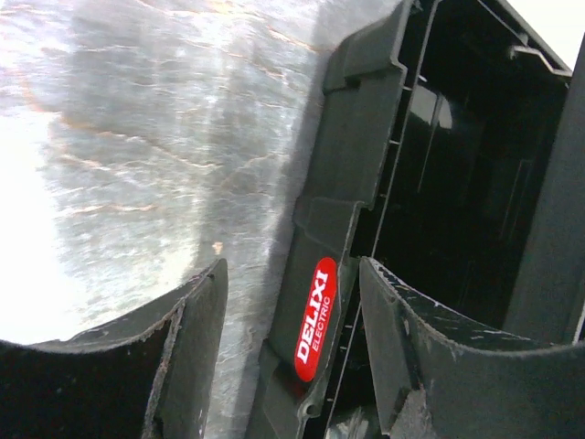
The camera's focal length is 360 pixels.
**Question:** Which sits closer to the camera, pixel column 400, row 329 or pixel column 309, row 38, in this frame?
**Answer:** Pixel column 400, row 329

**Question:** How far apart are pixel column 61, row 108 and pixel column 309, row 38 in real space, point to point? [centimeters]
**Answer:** 17.2 cm

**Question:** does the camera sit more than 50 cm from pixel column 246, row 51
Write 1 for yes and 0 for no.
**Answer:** 0

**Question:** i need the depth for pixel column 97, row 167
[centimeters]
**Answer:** 20.8 cm

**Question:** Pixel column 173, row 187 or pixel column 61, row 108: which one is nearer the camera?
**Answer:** Pixel column 61, row 108

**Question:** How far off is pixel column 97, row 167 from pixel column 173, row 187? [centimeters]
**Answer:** 4.5 cm

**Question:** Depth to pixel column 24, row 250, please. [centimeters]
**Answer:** 19.6 cm

